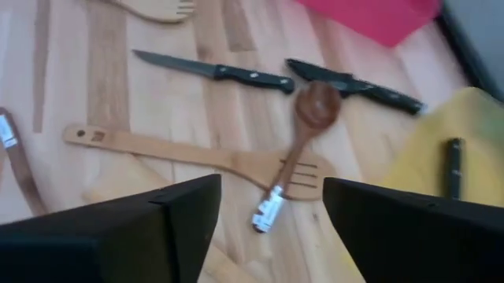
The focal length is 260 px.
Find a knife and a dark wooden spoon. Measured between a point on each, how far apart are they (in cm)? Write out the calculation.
Knife: pixel (217, 71), depth ≈ 32.9 cm
Dark wooden spoon: pixel (317, 105), depth ≈ 31.5 cm
Offset in the image plane ≈ 13.3 cm
Depth offset = 32.9 − 31.5 = 1.4 cm
Straight-line distance = √(offset in the image plane² + depth offset²) = √(13.3² + 1.4²) = 13.4 cm
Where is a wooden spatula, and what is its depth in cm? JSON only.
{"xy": [172, 14], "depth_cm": 36.2}
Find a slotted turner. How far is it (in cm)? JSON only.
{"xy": [256, 165], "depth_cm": 29.6}
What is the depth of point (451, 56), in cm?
41.6
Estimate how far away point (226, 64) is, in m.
0.346
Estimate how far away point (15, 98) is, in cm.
28.6
